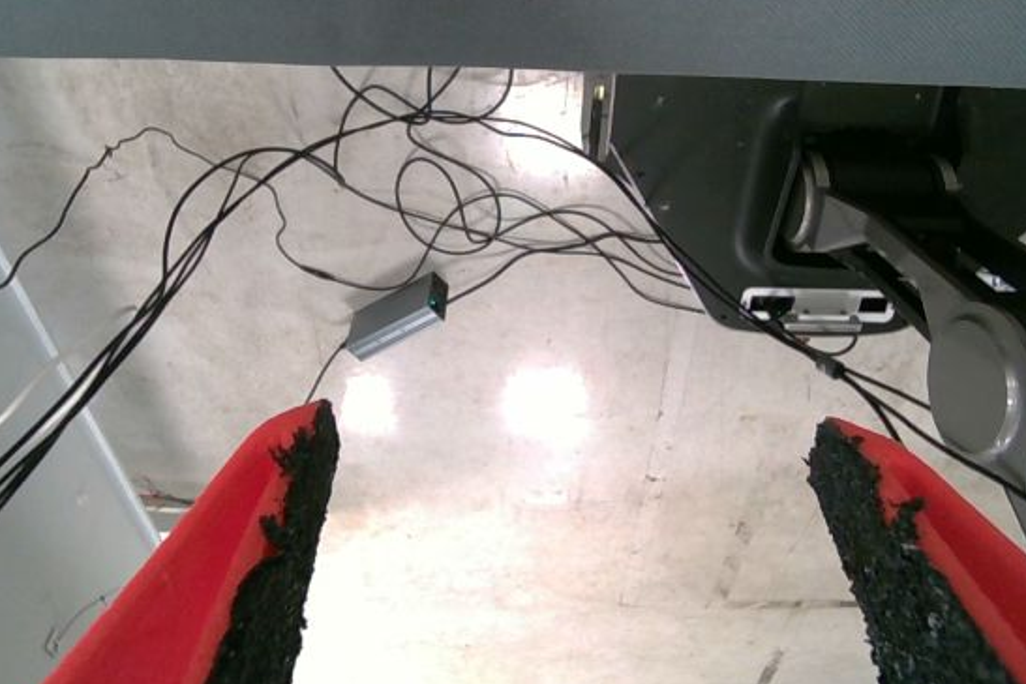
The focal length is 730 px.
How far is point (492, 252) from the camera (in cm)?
137.6
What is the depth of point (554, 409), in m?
1.662
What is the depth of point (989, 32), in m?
0.191
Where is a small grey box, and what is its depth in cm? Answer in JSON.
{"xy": [413, 308], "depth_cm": 135.4}
